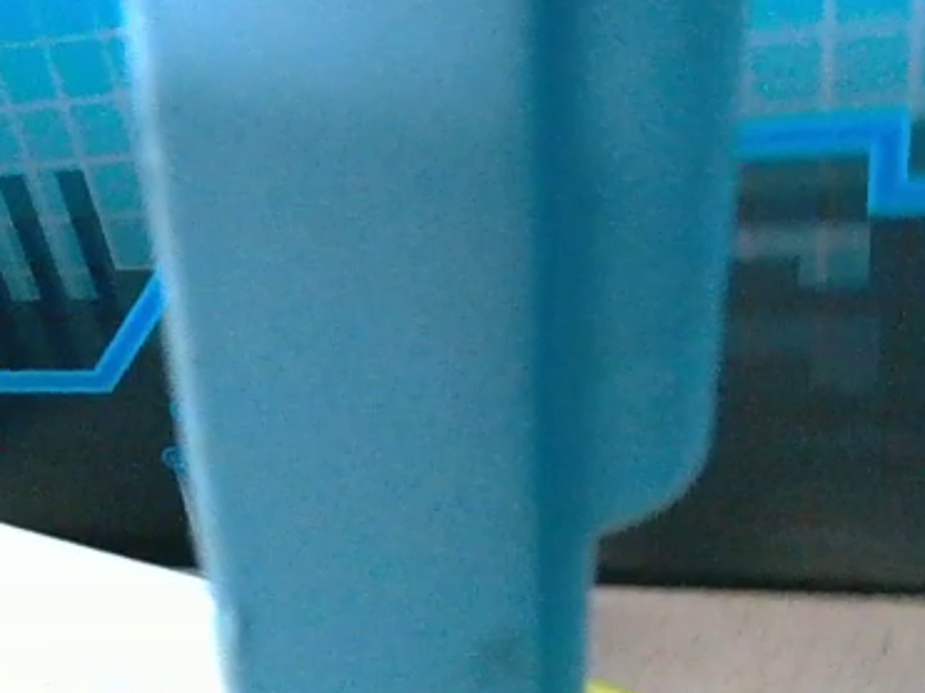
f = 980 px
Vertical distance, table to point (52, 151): 297 millimeters.
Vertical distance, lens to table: 445 millimeters.
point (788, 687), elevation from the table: 0 millimeters.
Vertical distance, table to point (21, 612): 116 millimeters.
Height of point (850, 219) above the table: 239 millimeters.
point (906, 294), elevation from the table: 198 millimeters.
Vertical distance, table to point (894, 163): 268 millimeters.
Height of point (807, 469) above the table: 87 millimeters.
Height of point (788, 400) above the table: 133 millimeters.
